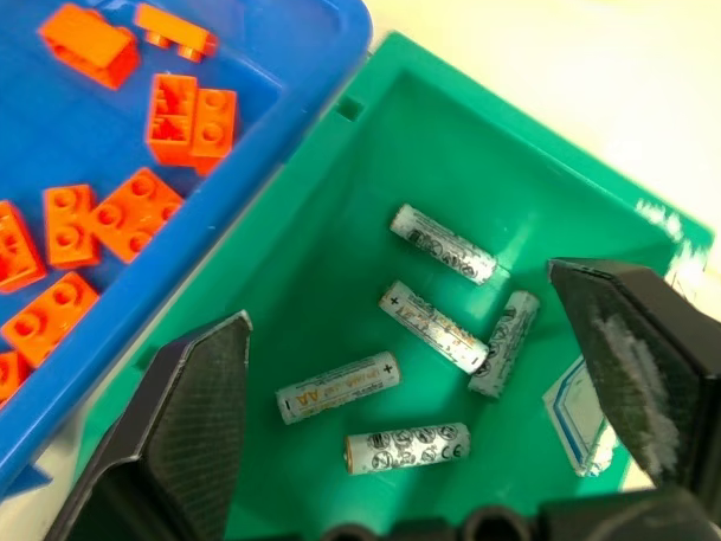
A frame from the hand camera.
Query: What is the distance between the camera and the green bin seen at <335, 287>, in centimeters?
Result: 20.4cm
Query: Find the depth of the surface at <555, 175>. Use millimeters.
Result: 155mm
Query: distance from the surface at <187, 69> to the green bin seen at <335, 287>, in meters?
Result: 0.121m
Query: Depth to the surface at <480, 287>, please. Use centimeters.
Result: 21.6cm
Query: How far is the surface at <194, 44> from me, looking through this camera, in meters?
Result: 0.206m
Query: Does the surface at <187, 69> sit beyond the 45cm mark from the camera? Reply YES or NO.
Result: NO
